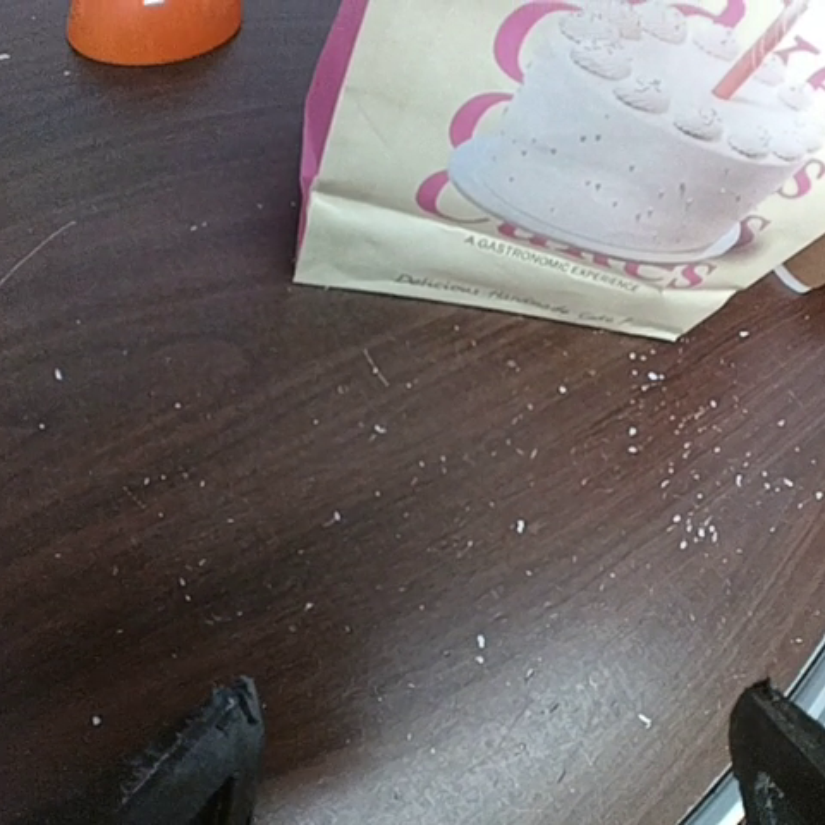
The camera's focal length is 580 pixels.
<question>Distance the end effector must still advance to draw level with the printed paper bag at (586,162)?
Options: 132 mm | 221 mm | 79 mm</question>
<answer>132 mm</answer>
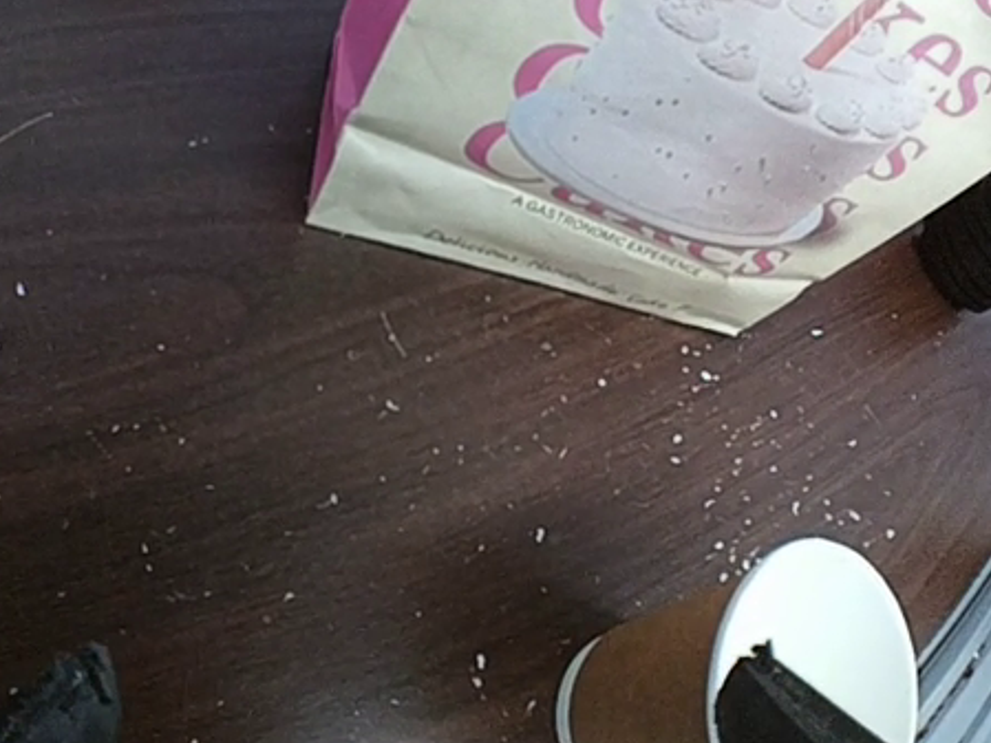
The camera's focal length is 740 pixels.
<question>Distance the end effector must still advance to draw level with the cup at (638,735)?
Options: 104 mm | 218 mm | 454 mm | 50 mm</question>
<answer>50 mm</answer>
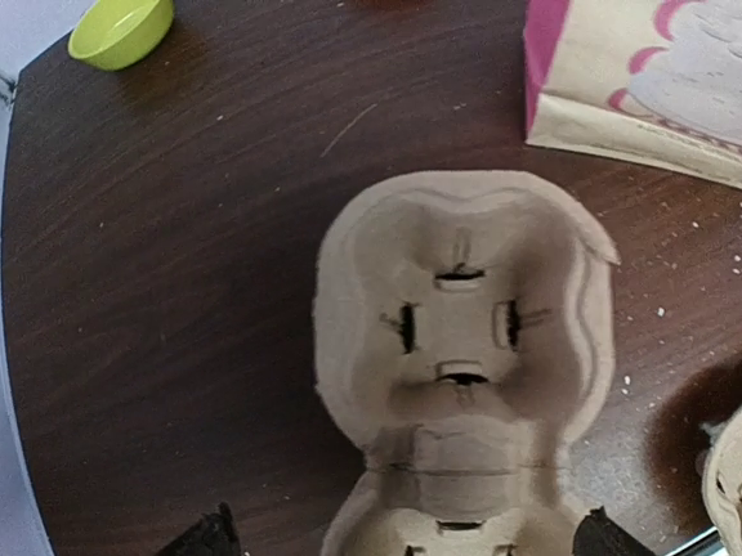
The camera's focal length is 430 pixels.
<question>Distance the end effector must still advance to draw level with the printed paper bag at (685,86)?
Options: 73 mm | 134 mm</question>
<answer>134 mm</answer>
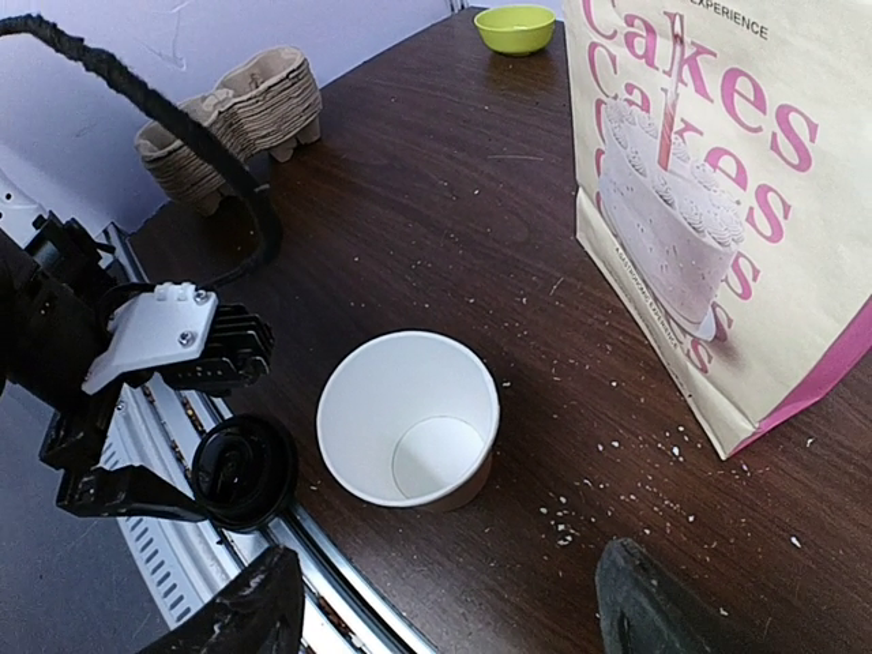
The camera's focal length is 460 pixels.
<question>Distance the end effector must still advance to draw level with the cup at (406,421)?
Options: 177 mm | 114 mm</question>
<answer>177 mm</answer>
